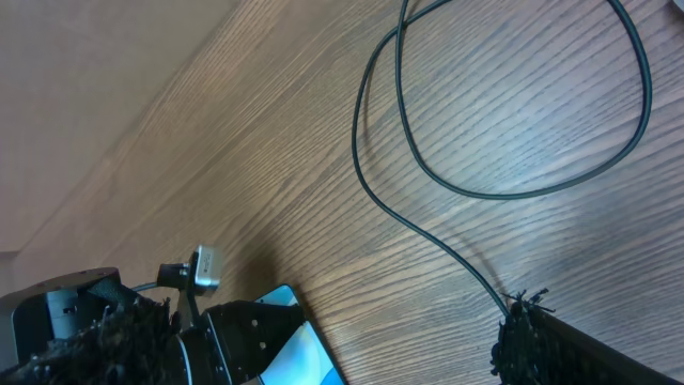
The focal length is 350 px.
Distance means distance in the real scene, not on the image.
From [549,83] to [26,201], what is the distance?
2.876 feet

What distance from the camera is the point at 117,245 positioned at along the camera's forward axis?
0.601m

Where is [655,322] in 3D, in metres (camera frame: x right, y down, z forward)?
(0.223, 0.093, 0.243)

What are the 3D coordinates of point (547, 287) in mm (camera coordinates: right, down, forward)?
(167, 77, 276)

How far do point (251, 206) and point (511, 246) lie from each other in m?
0.298

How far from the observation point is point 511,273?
11.39 inches

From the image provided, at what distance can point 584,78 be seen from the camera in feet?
0.879

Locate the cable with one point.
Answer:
(425, 234)

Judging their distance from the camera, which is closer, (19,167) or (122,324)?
(122,324)

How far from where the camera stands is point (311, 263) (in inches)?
15.38

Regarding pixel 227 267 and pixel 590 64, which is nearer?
pixel 590 64

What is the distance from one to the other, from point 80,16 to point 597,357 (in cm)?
54.6

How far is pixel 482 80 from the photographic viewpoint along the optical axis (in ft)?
1.003

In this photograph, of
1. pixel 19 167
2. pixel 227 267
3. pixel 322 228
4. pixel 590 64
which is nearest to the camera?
pixel 590 64

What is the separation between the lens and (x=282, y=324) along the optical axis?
1.090ft

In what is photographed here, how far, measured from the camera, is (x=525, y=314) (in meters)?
0.086

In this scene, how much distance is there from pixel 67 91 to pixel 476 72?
539 millimetres

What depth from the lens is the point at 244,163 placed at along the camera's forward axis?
451mm
